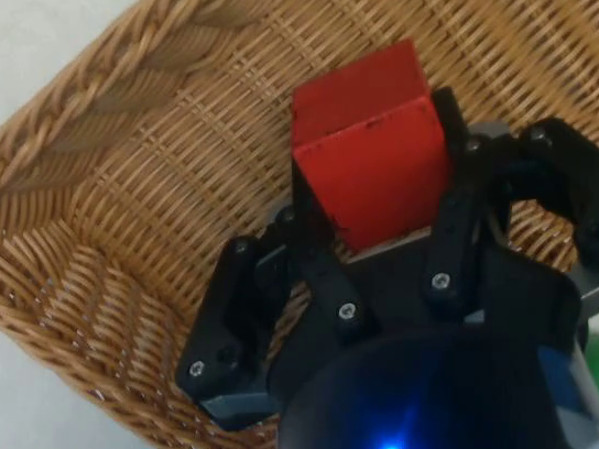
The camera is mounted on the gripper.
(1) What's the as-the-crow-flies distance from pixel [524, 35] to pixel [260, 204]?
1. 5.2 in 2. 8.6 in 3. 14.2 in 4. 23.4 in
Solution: 1
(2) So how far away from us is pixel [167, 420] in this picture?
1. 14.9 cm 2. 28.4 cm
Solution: 2
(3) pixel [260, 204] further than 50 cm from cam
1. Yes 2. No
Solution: 2
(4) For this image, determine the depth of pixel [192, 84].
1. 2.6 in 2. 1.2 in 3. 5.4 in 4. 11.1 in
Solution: 4
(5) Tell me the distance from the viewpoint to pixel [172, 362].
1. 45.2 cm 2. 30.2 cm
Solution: 2
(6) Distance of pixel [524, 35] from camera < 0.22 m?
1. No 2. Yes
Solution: 1
